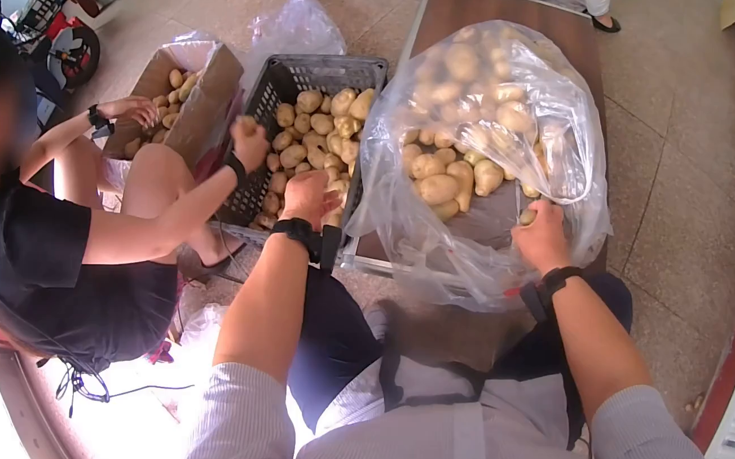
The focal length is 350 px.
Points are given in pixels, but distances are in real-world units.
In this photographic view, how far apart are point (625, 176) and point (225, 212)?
1239 mm

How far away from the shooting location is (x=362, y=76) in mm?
872

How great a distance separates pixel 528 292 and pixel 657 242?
0.79 m

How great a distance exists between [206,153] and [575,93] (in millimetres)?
898

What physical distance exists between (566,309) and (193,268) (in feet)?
3.34

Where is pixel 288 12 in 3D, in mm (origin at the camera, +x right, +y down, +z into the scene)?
(-347, -844, 1155)

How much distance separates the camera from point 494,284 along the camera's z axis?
1.906 feet

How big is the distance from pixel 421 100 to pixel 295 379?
57.9 centimetres

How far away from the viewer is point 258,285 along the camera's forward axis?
41.5 centimetres

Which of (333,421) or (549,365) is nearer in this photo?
(333,421)

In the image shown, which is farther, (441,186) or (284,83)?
(284,83)

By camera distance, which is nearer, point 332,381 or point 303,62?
point 332,381

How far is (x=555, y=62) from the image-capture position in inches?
27.21

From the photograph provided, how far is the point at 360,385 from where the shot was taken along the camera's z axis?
48.2 centimetres

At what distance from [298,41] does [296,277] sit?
3.161 ft

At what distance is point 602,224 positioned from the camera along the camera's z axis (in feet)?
1.89

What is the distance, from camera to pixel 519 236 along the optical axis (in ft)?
1.79

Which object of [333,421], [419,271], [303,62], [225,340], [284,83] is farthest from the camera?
[284,83]

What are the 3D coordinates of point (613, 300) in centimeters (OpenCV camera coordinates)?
(42.8, 13.2, 49.2)

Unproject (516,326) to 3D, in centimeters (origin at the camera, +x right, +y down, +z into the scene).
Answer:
(37.8, 25.7, 81.5)

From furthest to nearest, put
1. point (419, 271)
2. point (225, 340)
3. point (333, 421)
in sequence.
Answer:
point (419, 271), point (333, 421), point (225, 340)

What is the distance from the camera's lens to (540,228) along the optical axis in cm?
52.9

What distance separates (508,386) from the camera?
1.477 ft
